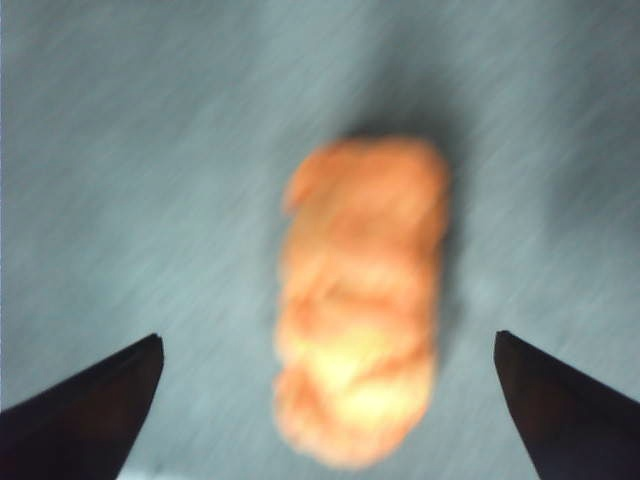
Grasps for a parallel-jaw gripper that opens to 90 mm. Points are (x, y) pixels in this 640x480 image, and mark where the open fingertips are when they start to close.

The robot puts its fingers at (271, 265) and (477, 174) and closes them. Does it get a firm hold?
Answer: Yes

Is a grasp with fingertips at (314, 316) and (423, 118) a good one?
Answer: No

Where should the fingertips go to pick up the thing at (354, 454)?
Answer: [[274, 282], [468, 296]]

